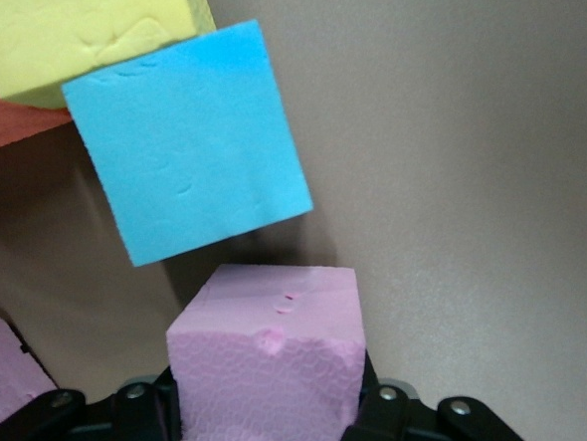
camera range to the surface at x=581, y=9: 0.16 m.
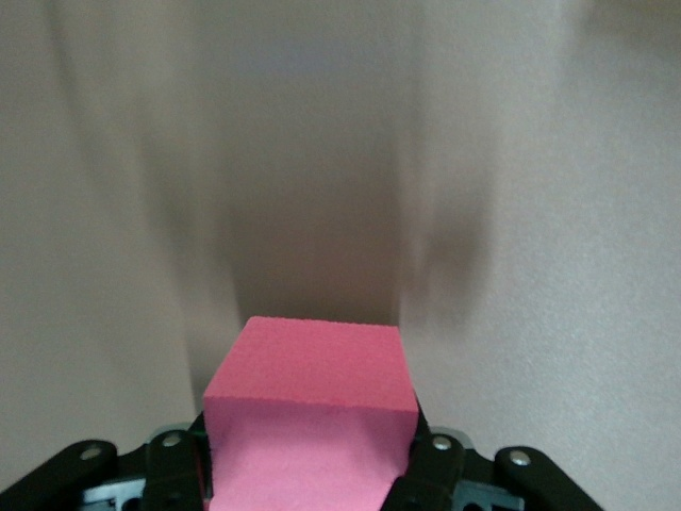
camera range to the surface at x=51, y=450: 0.26 m.
